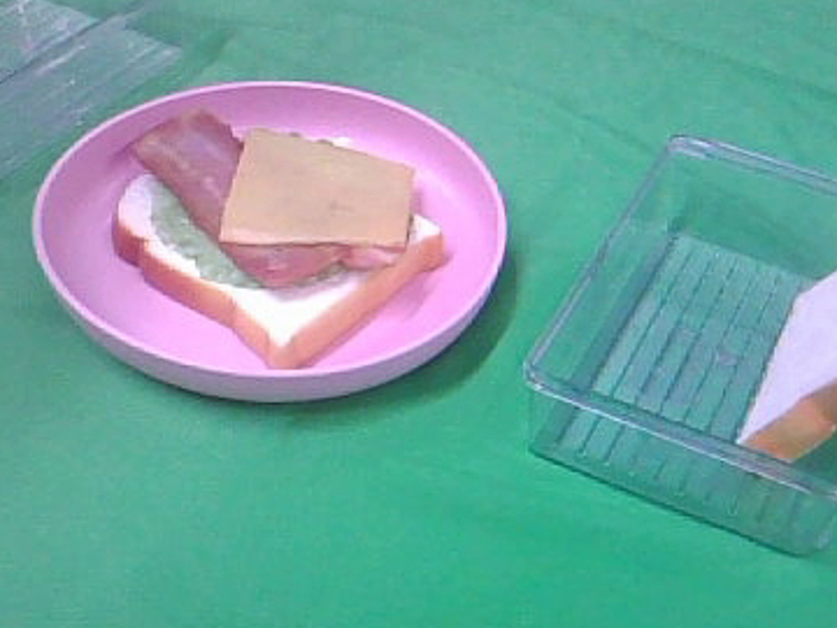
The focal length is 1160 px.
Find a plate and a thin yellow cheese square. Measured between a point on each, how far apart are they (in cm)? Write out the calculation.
Plate: pixel (161, 336), depth ≈ 49.4 cm
Thin yellow cheese square: pixel (301, 194), depth ≈ 52.0 cm
Offset in the image plane ≈ 8.7 cm
Depth offset = 52.0 − 49.4 = 2.6 cm
Distance = √(offset in the image plane² + depth offset²) = √(8.7² + 2.6²) = 9.1 cm
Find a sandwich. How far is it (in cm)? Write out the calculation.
Pixel: (275, 231)
Edge pixels: (117, 202), (406, 283)
Size in pixels = √((406 − 117)² + (283 − 202)²) = 300 px
Real size ≈ 13.3 cm
Distance = focal length × real size / size in pixels = 1160 × 13.3 / 300 = 51.4 cm
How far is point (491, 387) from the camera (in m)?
0.500
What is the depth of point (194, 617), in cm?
41.1
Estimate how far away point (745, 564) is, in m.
0.449
